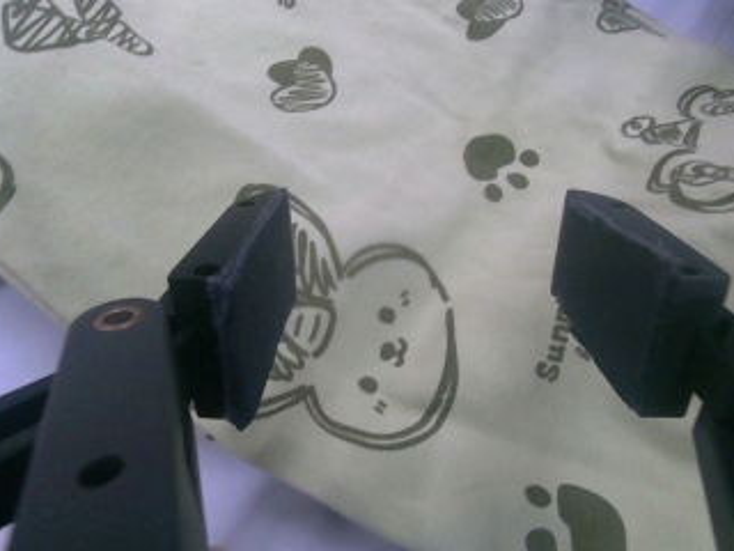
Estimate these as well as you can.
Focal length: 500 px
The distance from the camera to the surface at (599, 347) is 9.4cm.
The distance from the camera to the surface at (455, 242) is 17.3cm.
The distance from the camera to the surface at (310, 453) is 14.1cm.
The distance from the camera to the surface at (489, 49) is 21.1cm.
